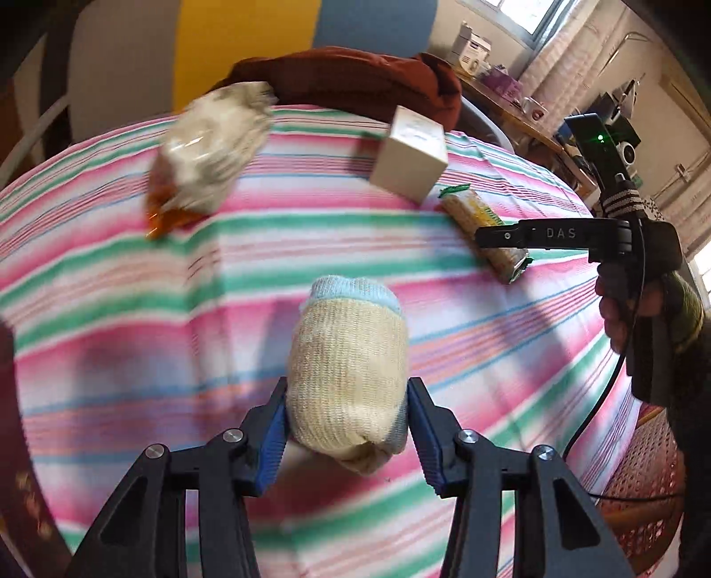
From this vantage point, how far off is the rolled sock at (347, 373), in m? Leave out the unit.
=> 0.090
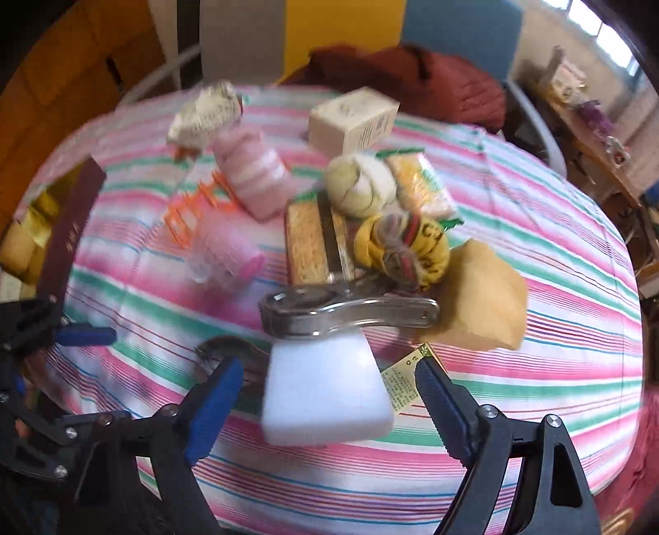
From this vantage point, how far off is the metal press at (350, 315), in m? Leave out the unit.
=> 0.143
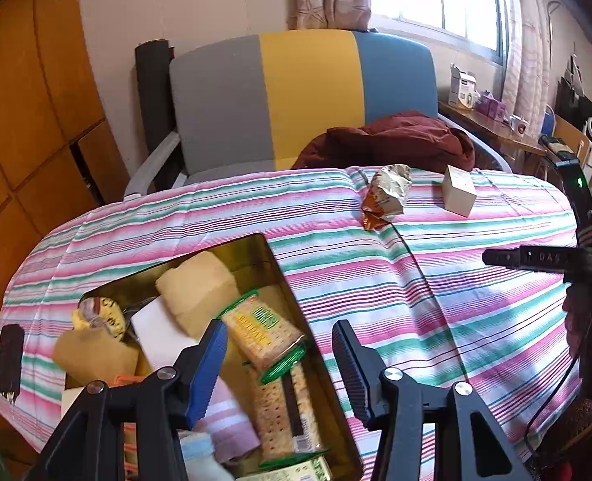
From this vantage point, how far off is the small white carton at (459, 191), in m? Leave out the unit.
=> 0.383
